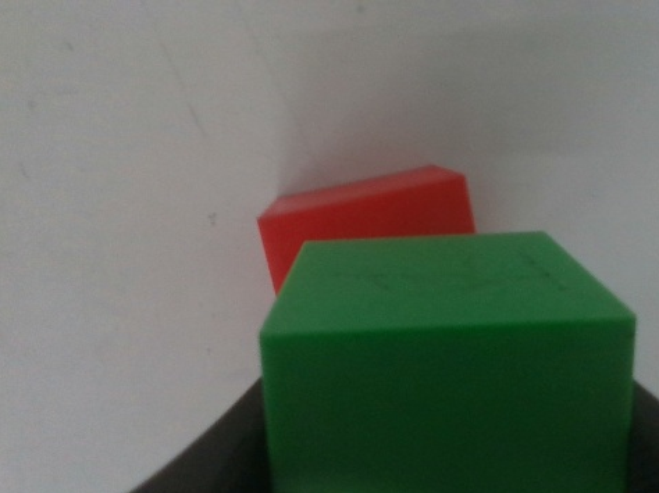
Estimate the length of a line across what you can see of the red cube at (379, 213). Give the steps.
Actual size ≈ 5.2 cm
Endpoints: (265, 248), (466, 187)
Size in pixels = √((466 − 265)² + (248 − 187)²) = 210 px
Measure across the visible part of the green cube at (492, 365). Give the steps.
Actual size ≈ 5.5 cm
Endpoints: (263, 365), (631, 365)
Size in pixels = 631 − 263 = 368 px
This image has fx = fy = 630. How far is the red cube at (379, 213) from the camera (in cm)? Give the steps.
Depth = focal length × actual size / size in pixels = 630 × 5.2 / 210 = 15.6 cm
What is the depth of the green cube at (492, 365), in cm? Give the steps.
Depth = focal length × actual size / size in pixels = 630 × 5.5 / 368 = 9.4 cm
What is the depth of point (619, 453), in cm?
9.3
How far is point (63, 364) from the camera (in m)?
0.19
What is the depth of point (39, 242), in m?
0.18
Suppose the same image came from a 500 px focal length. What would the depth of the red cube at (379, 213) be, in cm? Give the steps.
Depth = focal length × actual size / size in pixels = 500 × 5.2 / 210 = 12.4 cm
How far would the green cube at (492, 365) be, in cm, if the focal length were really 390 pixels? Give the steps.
Depth = focal length × actual size / size in pixels = 390 × 5.5 / 368 = 5.8 cm
